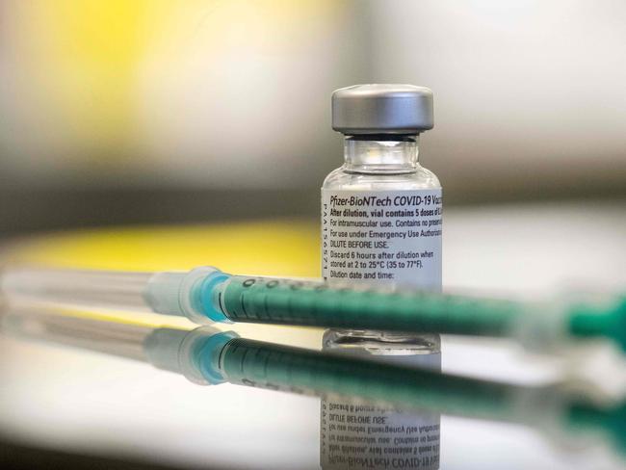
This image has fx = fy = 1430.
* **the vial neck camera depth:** 19.8cm
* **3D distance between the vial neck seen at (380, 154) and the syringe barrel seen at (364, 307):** 2.8cm
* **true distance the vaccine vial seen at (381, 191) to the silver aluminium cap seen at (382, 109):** 1.1cm
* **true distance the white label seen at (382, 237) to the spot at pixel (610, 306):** 3.7cm
